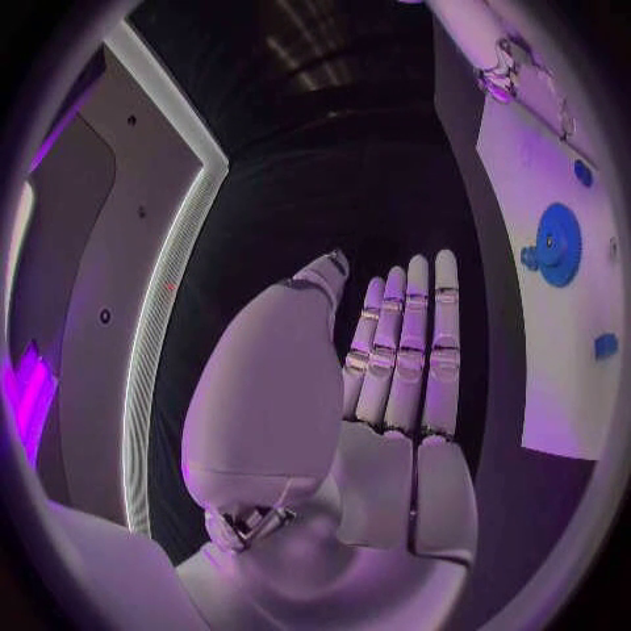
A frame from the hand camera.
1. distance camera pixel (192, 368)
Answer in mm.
749 mm.
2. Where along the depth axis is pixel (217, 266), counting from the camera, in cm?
88.8 cm.
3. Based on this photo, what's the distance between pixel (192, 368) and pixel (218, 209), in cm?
91.4 cm.
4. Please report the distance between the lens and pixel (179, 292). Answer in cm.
99.6 cm.
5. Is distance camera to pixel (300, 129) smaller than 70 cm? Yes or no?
No.
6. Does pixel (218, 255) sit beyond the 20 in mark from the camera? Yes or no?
Yes.
